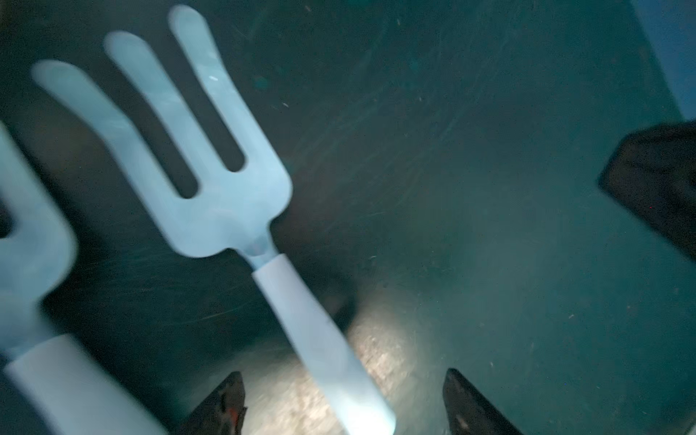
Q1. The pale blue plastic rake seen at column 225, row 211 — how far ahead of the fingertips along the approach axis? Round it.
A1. 6 cm

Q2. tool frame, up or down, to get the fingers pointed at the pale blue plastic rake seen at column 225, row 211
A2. Up

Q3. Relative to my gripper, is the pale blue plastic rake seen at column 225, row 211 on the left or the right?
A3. Left

